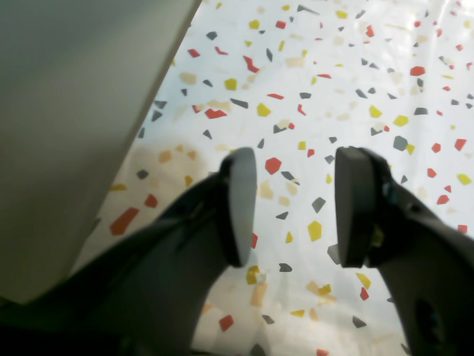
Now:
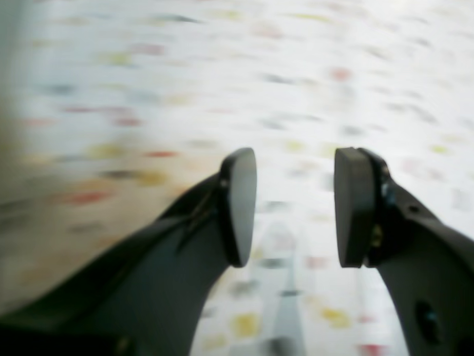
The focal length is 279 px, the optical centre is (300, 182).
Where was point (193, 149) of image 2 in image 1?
[294, 96]
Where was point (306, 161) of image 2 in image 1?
[378, 123]
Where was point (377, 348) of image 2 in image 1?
hidden
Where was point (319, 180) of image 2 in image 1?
[387, 138]
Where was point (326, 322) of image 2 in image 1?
hidden
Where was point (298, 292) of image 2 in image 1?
hidden
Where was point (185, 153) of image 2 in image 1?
[287, 98]
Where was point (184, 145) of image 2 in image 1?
[287, 92]
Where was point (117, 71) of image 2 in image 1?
[244, 29]
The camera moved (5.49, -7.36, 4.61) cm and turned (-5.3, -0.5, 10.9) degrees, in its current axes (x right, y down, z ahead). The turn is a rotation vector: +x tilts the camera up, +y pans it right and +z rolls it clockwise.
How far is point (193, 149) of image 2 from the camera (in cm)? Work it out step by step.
In image 1: (294, 96)
Lens distortion: small
Corrected for the turn = (294, 96) rotated by (5.3, 0.5, -10.9) degrees = (277, 70)
Shift in x = 277 - 193 = 84 px
Pixels from centre = 277 - 300 = -23 px
Depth = (focal length * move right - pixels from centre * move ahead) / shift = (279 * 5.49 - (-23) * 4.61) / 84 = (1531.71 - (-106.03)) / 84 = 1637.74 / 84 = 19.5 cm
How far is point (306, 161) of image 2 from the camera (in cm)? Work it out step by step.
In image 1: (378, 123)
Lens distortion: small
Corrected for the turn = (378, 123) rotated by (5.3, 0.5, -10.9) degrees = (367, 81)
Shift in y = 81 - 161 = -80 px
Pixels from centre = 81 - 182 = -101 px
Depth = (focal length * move down - pixels from centre * move ahead) / shift = (279 * (-7.36) - (-101) * 4.61) / (-80) = (-2053.44 - (-465.61)) / (-80) = -1587.83 / (-80) = 19.8 cm
